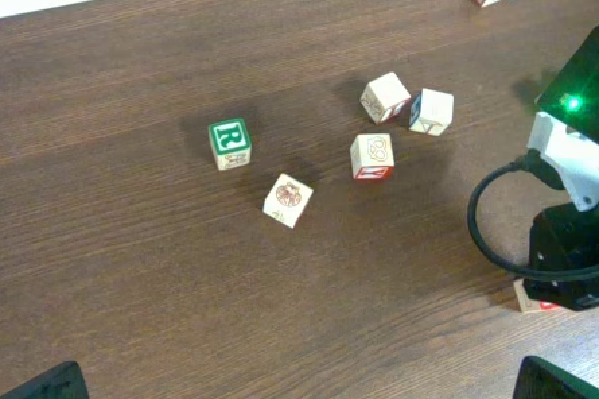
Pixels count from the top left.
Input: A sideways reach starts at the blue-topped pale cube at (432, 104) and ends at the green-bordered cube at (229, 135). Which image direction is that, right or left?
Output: left
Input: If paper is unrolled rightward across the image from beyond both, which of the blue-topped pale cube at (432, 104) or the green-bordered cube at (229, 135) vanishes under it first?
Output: the green-bordered cube
